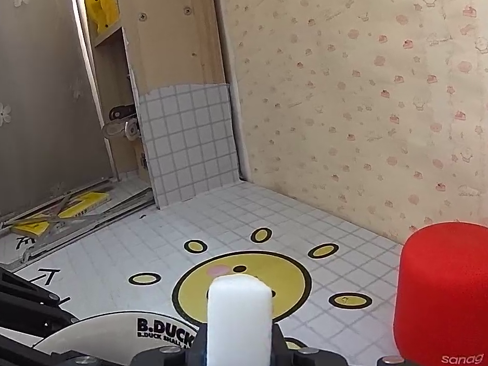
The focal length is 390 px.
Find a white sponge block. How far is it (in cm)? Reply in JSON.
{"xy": [239, 305], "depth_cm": 9.9}
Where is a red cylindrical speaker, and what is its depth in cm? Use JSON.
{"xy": [459, 270], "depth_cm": 18.3}
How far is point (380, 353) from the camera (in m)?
0.24
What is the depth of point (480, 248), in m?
0.19
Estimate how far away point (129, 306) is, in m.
0.33
